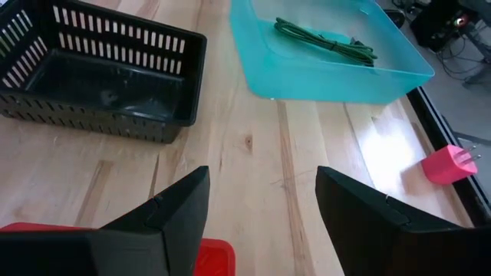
the pink plug forward distance from tips along the approach axis: 6.5 inches
depth to the black basket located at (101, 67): 9.8 inches
the teal bin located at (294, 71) forward distance from tips along the approach axis: 7.0 inches
the pink plug left/right of gripper: Right
sideways offset of the teal bin from fingertips: 1.7 inches right
in-plane offset from the gripper axis to the black basket: 6.1 inches left, then 1.3 inches up
Up or down in image to aim the jaws at the teal bin: Up
